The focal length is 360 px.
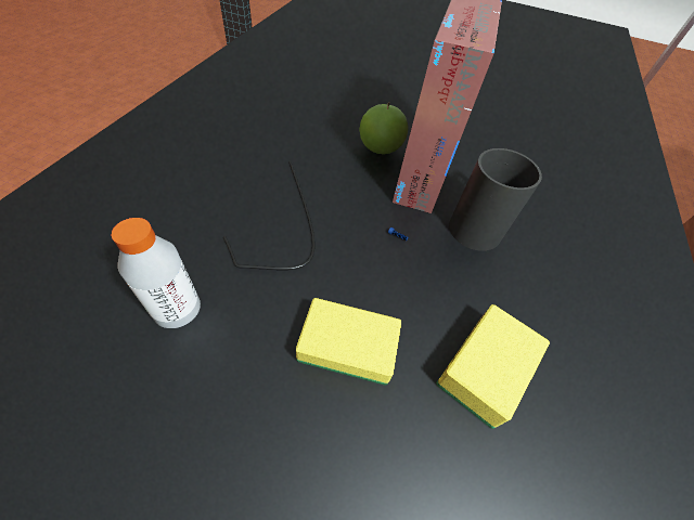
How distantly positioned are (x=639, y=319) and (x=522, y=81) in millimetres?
596

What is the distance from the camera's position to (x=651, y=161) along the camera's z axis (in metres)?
0.66

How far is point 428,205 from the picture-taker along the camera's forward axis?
20.51 inches

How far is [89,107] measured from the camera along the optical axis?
2156mm

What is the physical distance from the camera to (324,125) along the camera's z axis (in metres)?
0.64

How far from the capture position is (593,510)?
0.32 meters

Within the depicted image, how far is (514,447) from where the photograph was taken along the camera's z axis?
1.144ft

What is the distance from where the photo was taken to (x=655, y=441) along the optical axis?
1.195 feet

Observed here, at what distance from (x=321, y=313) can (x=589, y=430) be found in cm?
29.6

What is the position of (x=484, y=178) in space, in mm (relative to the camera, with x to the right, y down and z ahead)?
(160, -96, 421)

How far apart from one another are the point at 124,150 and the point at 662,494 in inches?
30.62

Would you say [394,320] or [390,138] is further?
[390,138]

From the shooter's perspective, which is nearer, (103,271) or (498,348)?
(498,348)

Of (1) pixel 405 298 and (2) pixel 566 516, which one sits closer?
(2) pixel 566 516

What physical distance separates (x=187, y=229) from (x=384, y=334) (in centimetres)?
29.3

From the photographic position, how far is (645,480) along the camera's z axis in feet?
1.12

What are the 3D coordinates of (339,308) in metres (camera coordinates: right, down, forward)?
(-0.008, 0.052, 0.389)
